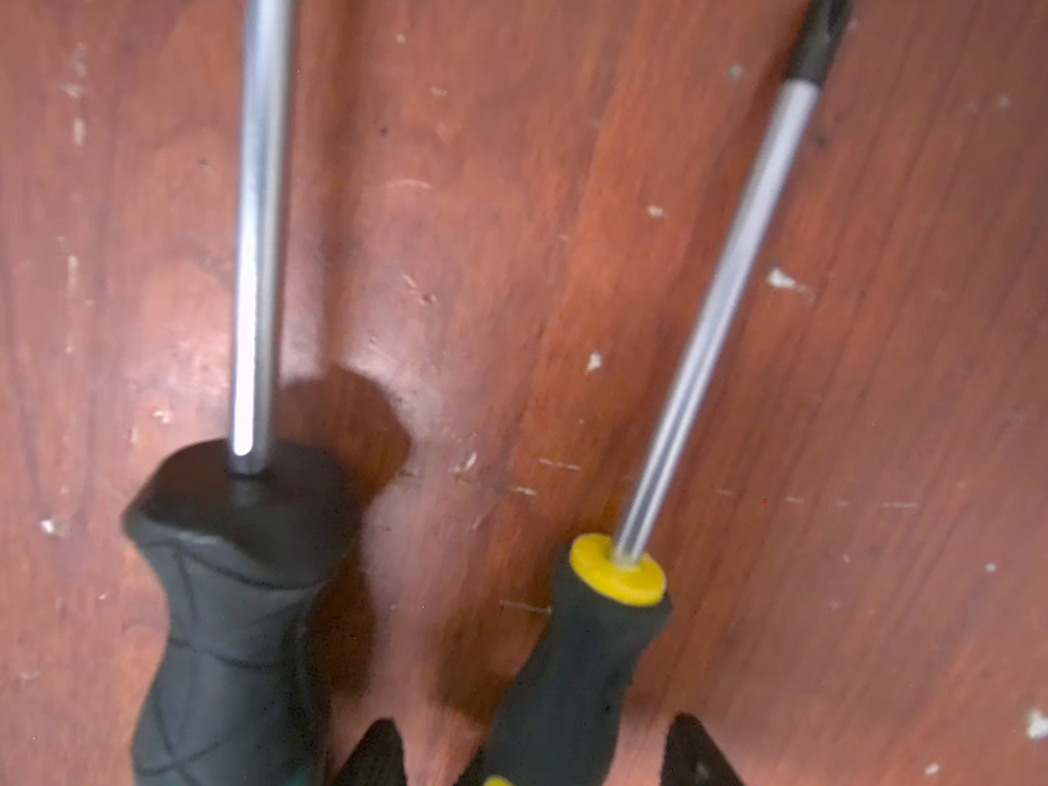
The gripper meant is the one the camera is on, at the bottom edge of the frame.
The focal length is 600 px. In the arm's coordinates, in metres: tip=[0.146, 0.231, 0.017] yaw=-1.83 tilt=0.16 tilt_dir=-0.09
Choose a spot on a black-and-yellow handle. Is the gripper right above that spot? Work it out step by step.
Black-and-yellow handle: at (602, 629)
Where the gripper would land: (548, 757)
Gap right in the picture ≈ 0.007 m
Gap up in the picture ≈ 0.025 m
Picture right, in the arm's axes = (cos(yaw), sin(yaw)) = (cos(-1.83), sin(-1.83)) = (-0.256, -0.967)
Picture up, in the arm's axes = (-sin(yaw), cos(yaw)) = (0.967, -0.256)
Move = gap right * picture right + gap up * picture up = 0.007 * (-0.256, -0.967) + 0.025 * (0.967, -0.256) = (0.022, -0.013) m
New position = tip + move = (0.146, 0.231) + (0.022, -0.013) = (0.168, 0.218) m
Length of the move = sqrt(0.022^2 + (-0.013)^2) = 0.026 m
Lined up (within 0.02 m)? 0.026 >= 0.02, so no
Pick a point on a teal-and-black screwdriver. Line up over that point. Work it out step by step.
Teal-and-black screwdriver: at (231, 629)
Where the gripper would land: (548, 757)
Gap right in the picture ≈ -0.040 m
Gap up in the picture ≈ 0.031 m
Picture right, in the arm's axes = (cos(yaw), sin(yaw)) = (cos(-1.83), sin(-1.83)) = (-0.256, -0.967)
Picture up, in the arm's axes = (-sin(yaw), cos(yaw)) = (0.967, -0.256)
Move = gap right * picture right + gap up * picture up = -0.040 * (-0.256, -0.967) + 0.031 * (0.967, -0.256) = (0.040, 0.031) m
New position = tip + move = (0.146, 0.231) + (0.040, 0.031) = (0.186, 0.262) m
Length of the move = sqrt(0.040^2 + 0.031^2) = 0.051 m
Lined up before moving (within 0.02 m)? 0.051 >= 0.02, so no
